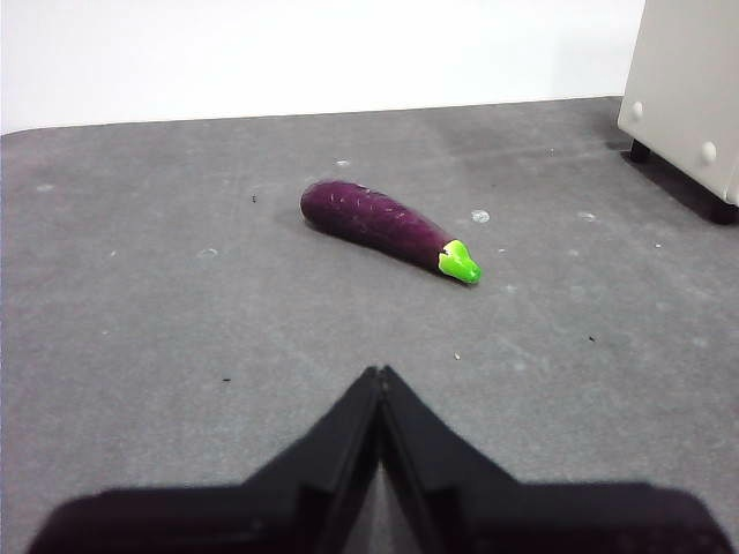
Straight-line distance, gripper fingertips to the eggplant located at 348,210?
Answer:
I'd put it at 29.3 centimetres.
